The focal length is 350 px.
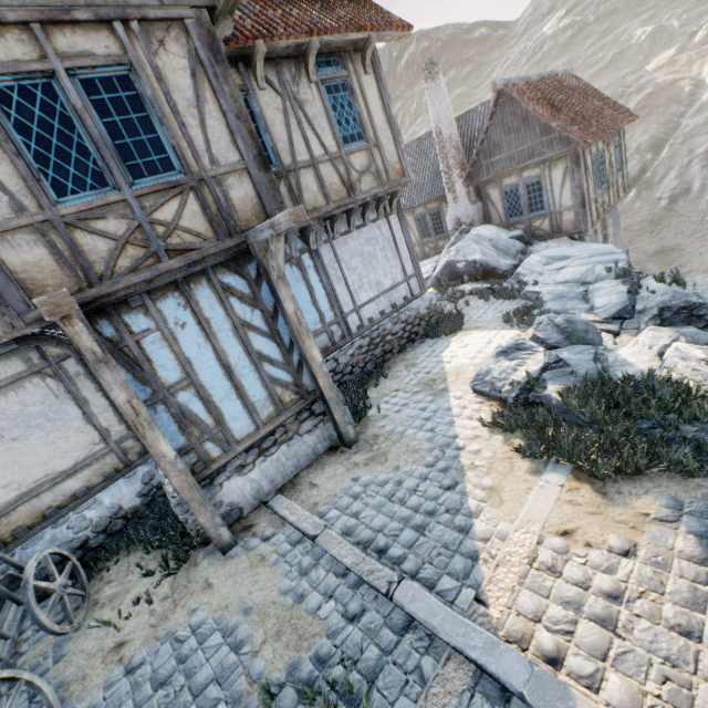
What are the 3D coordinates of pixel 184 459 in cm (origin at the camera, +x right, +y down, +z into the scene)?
(-259, 161, 540)

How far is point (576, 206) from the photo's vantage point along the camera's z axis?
13.4 meters

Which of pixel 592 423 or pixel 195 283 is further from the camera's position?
pixel 195 283

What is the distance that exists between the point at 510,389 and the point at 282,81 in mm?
7160

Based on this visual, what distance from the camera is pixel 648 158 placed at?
3469 centimetres

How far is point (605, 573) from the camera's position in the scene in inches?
132

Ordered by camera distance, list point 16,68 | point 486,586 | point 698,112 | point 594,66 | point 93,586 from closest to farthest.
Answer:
1. point 486,586
2. point 16,68
3. point 93,586
4. point 698,112
5. point 594,66

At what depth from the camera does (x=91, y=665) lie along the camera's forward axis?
4.48m

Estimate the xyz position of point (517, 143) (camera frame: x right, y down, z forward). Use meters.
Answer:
(6.26, -8.08, 13.58)

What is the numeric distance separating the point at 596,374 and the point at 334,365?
524cm

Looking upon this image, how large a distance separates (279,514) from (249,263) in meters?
4.06

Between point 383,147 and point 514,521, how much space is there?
322 inches

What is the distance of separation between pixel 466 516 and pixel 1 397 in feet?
23.8

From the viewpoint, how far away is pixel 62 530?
605cm

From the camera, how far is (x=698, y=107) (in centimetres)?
3412

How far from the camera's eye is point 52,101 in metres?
4.07

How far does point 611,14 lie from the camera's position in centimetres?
6238

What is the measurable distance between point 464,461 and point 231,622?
3674 millimetres

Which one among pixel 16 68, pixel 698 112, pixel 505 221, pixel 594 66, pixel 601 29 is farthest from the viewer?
pixel 601 29

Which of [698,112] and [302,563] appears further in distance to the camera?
[698,112]

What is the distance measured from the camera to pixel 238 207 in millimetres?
5398

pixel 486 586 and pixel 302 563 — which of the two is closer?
pixel 486 586

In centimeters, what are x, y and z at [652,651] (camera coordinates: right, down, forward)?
(234, 233, 278)
